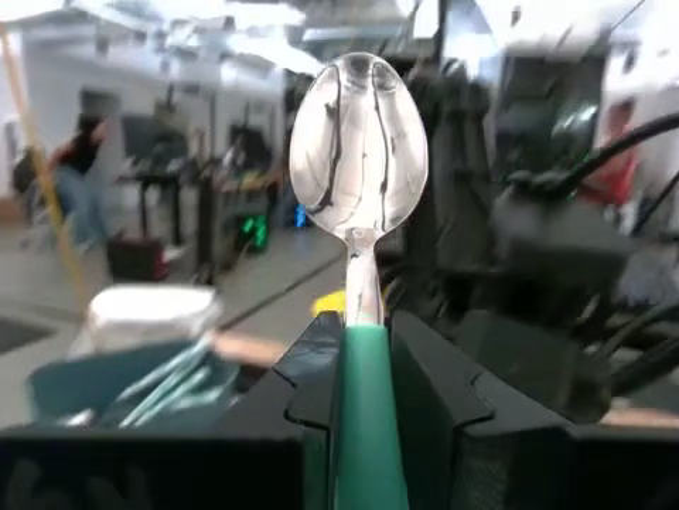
What distance separates the spot at 529,37 from the camera? Roughly is fine. Use a full sentence.
From the lens, the spot at 529,37 is about 14 feet away.
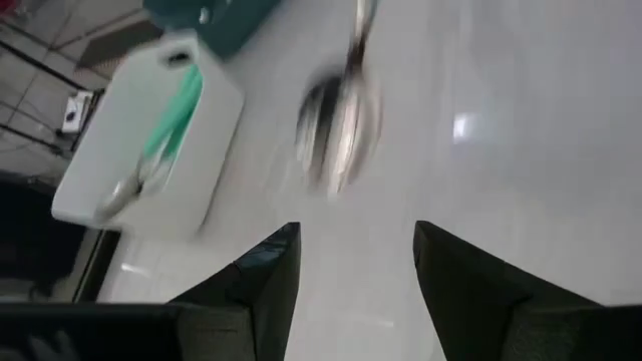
What distance separates the spot at 7,215 from the camera? Roughly is fine. Use a full sentence.
From the lens, the spot at 7,215 is about 6 feet away.
